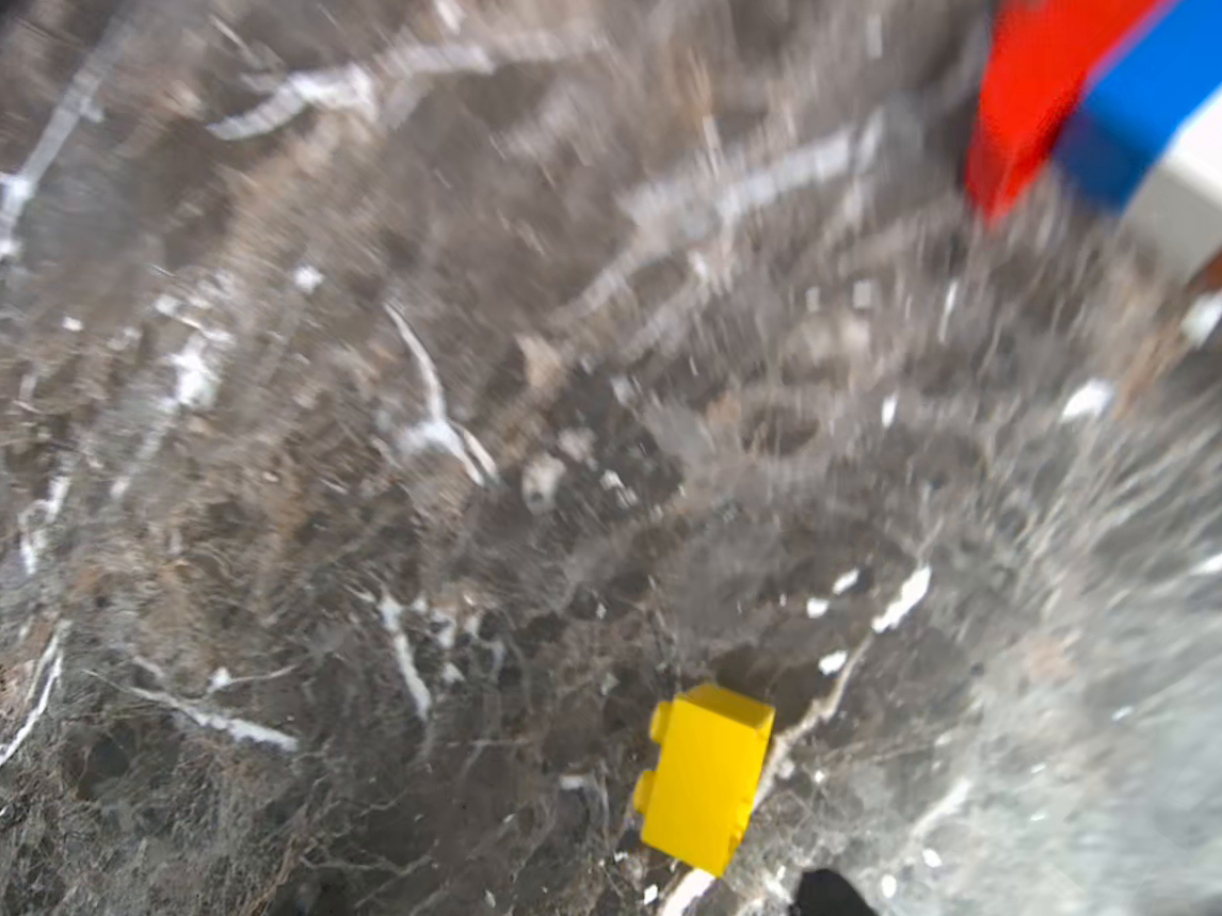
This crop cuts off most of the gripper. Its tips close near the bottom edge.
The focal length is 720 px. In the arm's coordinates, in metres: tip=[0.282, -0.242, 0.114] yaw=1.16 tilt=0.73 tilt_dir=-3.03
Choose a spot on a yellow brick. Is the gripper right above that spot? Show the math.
Yellow brick: pixel (703, 778)
Where the gripper would land: (688, 781)
Offset right in the picture ≈ 0.004 m
Offset up in the picture ≈ 0.002 m
Picture right, in the arm's axes = (cos(yaw), sin(yaw)) = (cos(1.16), sin(1.16)) = (0.399, 0.917)
Picture up, in the arm's axes = (-sin(yaw), cos(yaw)) = (-0.917, 0.399)
Move = offset right * picture right + offset up * picture up = 0.004 * (0.399, 0.917) + 0.002 * (-0.917, 0.399) = (0.000, 0.004) m
Target = tip + move = (0.282, -0.242) + (0.000, 0.004) = (0.282, -0.238) m
Distance to move = sqrt(0.000^2 + 0.004^2) = 0.004 m
Lined up (within 0.02 m)? 0.004 < 0.02, so yes
